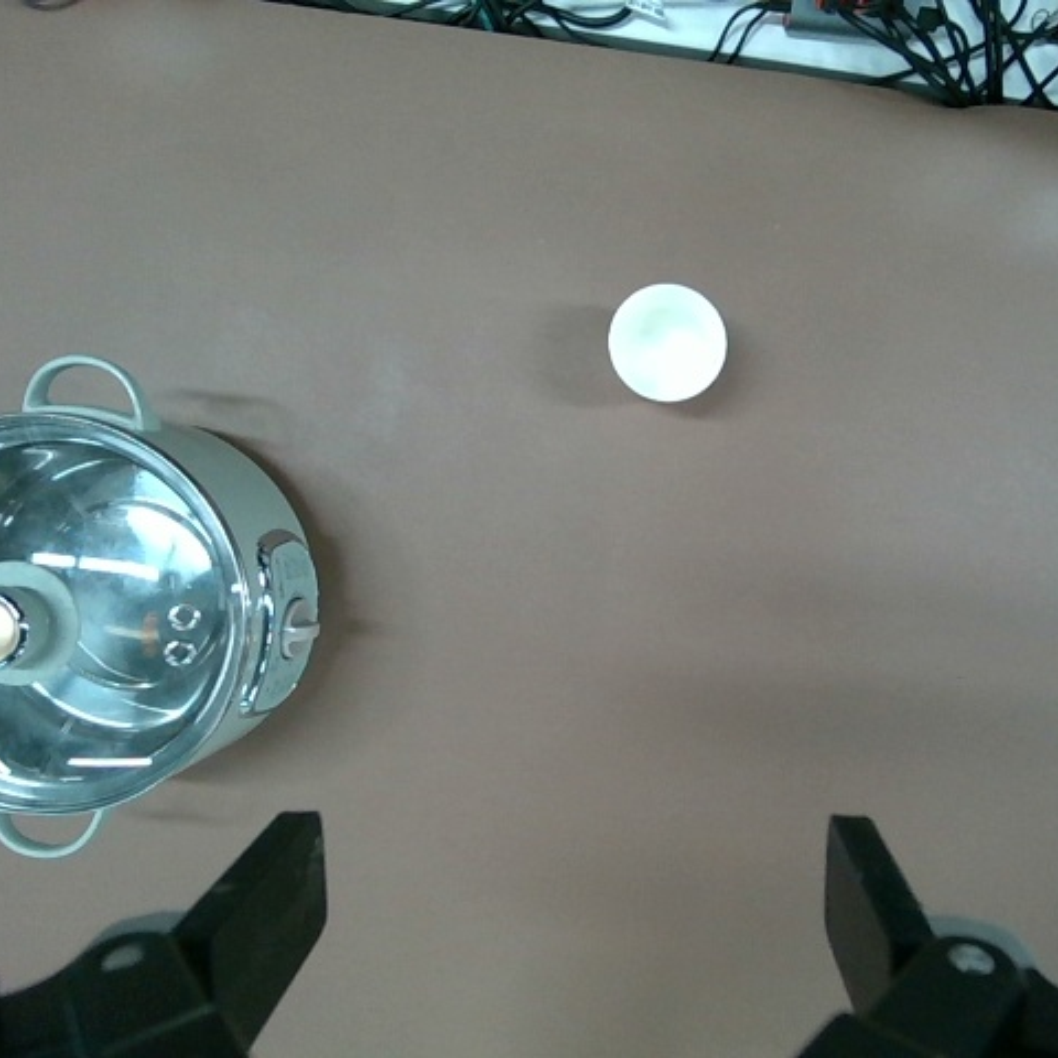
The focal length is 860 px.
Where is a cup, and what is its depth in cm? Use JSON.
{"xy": [671, 342], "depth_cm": 57.6}
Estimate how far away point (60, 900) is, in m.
0.651
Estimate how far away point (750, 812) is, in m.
0.665
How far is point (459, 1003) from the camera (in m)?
0.665
